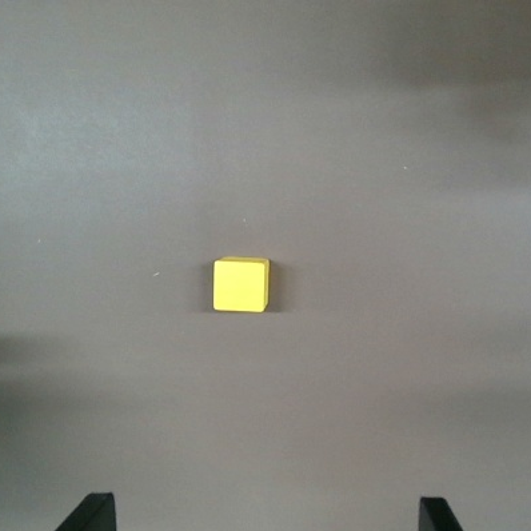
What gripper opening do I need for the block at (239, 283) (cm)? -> Roughly 5.7 centimeters.
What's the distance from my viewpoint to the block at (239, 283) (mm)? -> Somewhere near 512 millimeters.
